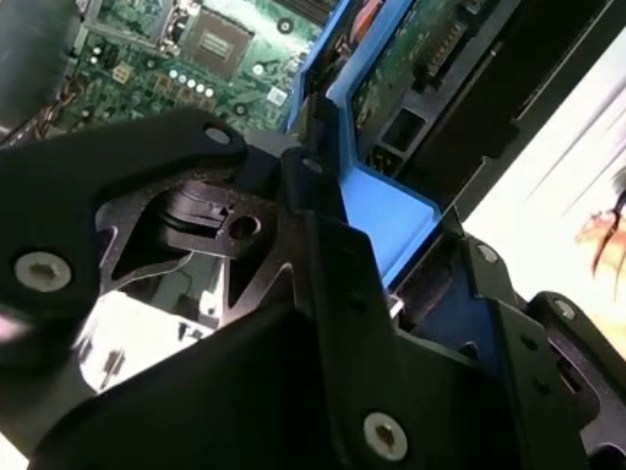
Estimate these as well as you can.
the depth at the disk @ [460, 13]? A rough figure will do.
119 millimetres

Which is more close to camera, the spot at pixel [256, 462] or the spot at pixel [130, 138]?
the spot at pixel [256, 462]

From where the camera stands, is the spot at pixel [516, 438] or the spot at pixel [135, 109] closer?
the spot at pixel [516, 438]

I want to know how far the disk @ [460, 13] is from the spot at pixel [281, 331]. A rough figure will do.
80 millimetres

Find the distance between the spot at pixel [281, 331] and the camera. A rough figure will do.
83 millimetres

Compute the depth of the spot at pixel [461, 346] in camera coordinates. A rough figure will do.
107 millimetres

